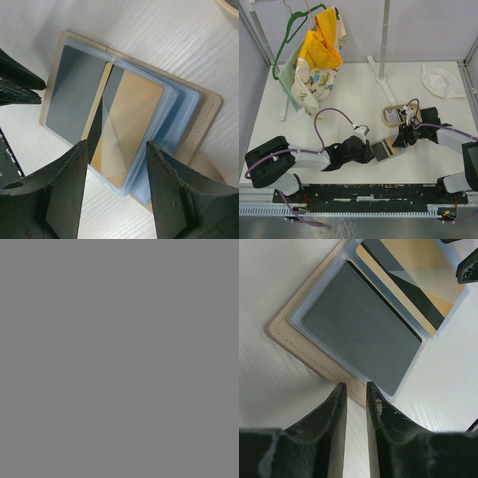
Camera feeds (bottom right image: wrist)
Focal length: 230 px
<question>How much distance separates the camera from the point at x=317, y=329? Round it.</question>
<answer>Around 5 inches.</answer>
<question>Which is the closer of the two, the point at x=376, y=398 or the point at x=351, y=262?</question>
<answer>The point at x=376, y=398.</answer>
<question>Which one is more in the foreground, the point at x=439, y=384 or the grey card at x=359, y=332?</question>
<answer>The grey card at x=359, y=332.</answer>
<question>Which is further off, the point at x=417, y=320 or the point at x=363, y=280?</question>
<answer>The point at x=417, y=320.</answer>
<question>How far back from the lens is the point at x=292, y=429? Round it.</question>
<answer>Around 3 inches.</answer>
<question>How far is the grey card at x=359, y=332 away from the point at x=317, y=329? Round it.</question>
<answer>Around 1 inch.</answer>
